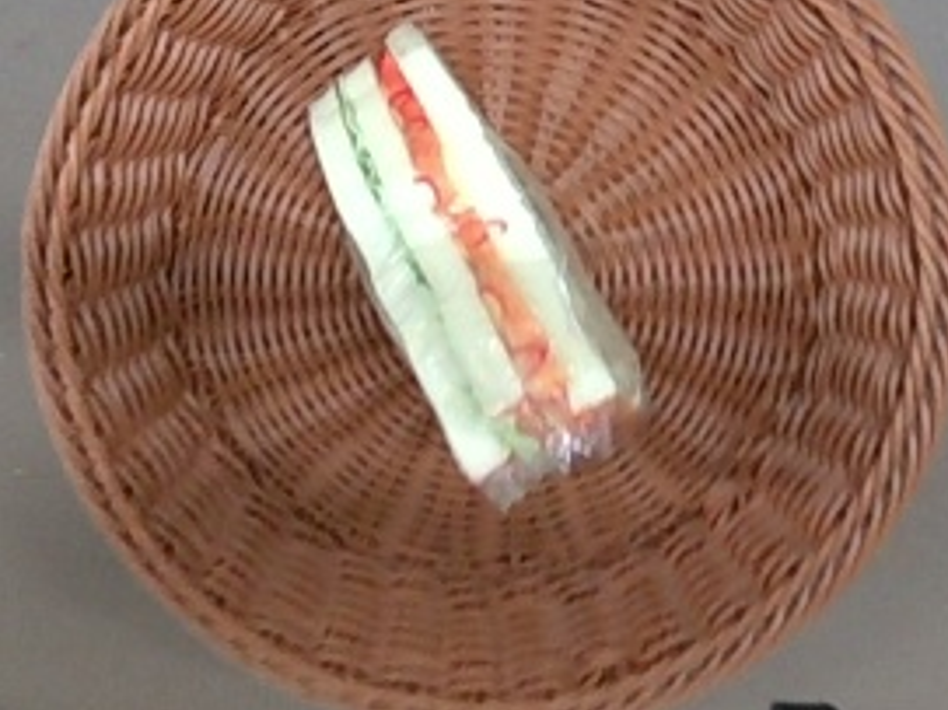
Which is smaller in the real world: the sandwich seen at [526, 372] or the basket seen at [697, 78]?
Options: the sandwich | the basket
the sandwich
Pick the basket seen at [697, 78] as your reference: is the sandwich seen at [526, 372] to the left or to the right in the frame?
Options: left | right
left
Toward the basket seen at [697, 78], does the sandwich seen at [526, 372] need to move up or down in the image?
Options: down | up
up
